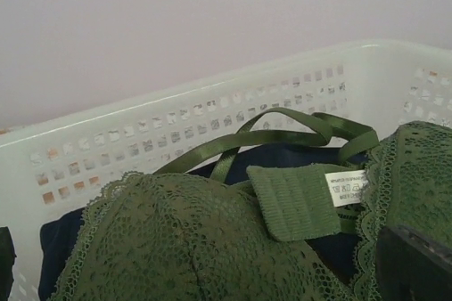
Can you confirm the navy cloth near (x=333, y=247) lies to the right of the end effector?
Yes.
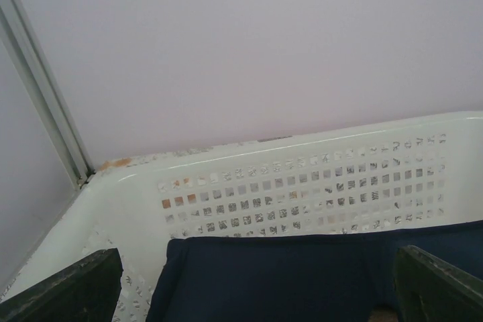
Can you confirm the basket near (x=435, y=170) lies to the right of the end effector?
Yes.
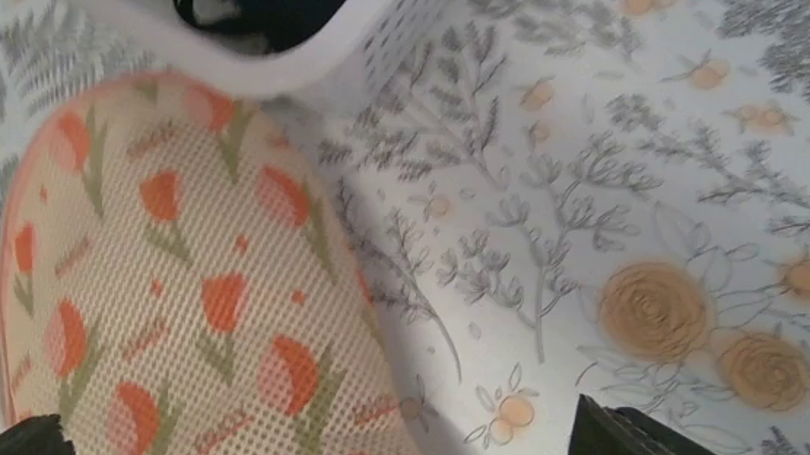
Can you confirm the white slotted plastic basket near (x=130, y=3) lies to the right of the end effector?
No.
